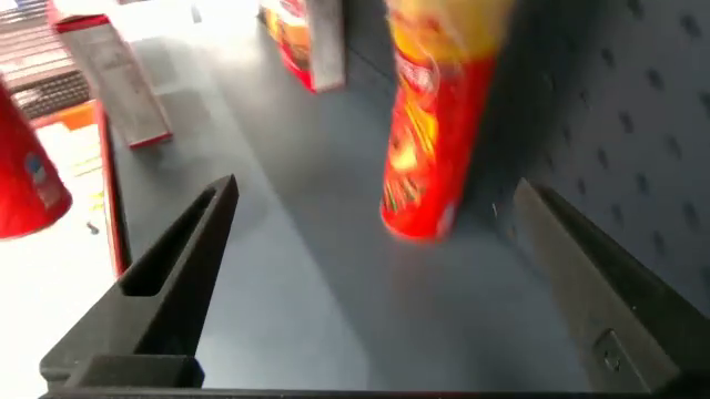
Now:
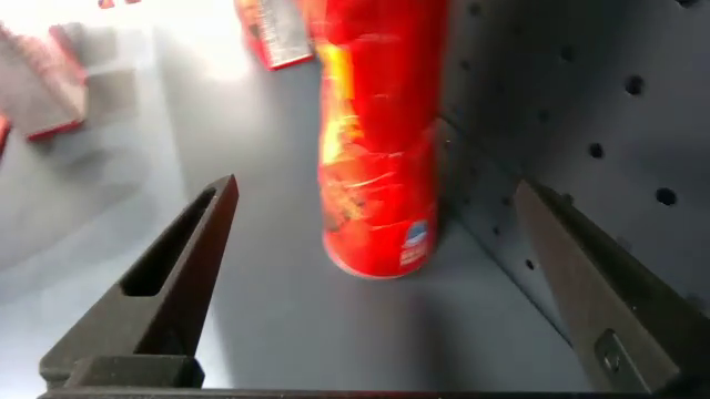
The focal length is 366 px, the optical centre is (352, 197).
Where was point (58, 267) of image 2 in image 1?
hidden
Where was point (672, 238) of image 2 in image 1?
[588, 202]
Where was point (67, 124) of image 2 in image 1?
[162, 135]
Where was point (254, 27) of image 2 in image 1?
[304, 61]
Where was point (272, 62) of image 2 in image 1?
[316, 88]
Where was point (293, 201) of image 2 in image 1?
[351, 192]
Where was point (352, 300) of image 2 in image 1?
[403, 255]
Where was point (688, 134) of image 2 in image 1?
[591, 153]
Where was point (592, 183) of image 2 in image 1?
[552, 176]
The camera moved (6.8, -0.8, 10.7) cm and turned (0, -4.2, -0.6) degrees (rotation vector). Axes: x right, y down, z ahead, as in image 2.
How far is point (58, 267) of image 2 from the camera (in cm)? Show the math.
Same point in image 1: hidden, so can't triangulate
Depth by eye ~ 23.5 cm
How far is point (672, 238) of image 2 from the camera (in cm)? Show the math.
Same point in image 1: (588, 202)
Lens distortion: small
With the camera's turn undone = (588, 202) rotated by (0, 4.2, 0.6) degrees = (628, 205)
Parallax in x = 628 - 672 = -44 px
Pixels from centre = 628 - 352 = 276 px
Depth = (focal length * move right - pixels from centre * move ahead) / parallax = (366 * 6.8 - 276 * 10.7) / (-44) = (2488.8 - 2953.2) / (-44) = -464.4 / (-44) = 10.6 cm
